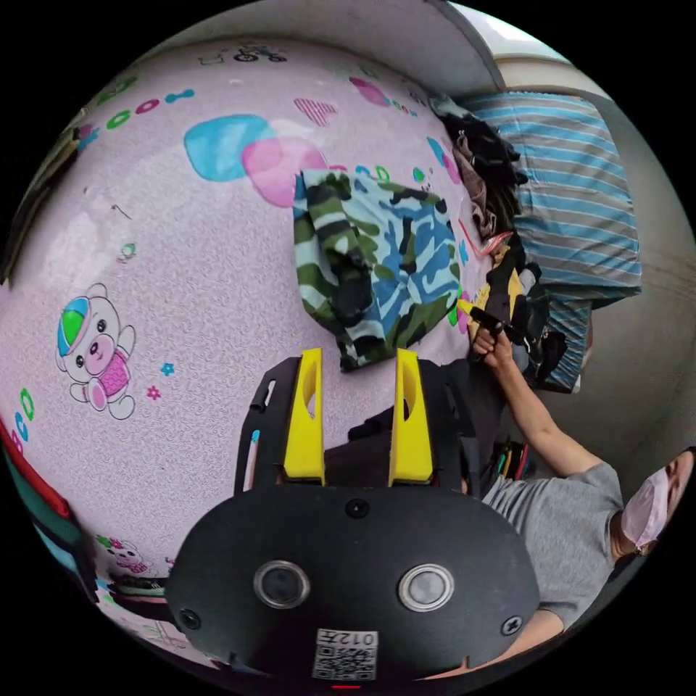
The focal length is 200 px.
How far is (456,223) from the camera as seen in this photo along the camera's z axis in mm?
556

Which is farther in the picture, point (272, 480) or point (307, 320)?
point (307, 320)

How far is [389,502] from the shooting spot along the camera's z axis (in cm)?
4.7

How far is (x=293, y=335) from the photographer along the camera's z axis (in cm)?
27.2

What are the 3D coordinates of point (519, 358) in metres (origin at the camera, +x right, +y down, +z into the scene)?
(0.968, 0.026, 0.929)

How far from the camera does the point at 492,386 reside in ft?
1.689

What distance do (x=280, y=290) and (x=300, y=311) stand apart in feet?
0.131

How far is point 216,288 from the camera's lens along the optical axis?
0.202 m

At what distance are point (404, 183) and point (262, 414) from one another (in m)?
0.551

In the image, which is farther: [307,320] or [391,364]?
[391,364]

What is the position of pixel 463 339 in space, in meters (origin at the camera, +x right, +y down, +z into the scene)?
(0.391, -0.049, 0.640)

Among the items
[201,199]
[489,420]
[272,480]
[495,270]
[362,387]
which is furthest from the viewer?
[495,270]

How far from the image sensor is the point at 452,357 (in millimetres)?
594

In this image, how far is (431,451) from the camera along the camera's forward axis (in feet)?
0.218

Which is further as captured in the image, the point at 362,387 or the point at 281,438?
the point at 362,387

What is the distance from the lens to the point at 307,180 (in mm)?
181

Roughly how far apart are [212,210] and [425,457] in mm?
308

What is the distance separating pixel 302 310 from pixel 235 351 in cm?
10.6

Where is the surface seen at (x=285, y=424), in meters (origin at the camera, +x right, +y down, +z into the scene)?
(-0.026, 0.028, 0.077)

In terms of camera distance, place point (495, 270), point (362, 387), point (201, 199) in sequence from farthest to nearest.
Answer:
1. point (495, 270)
2. point (362, 387)
3. point (201, 199)

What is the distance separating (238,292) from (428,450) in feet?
0.816

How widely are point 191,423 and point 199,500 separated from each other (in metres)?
0.129

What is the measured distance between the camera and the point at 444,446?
0.067 meters
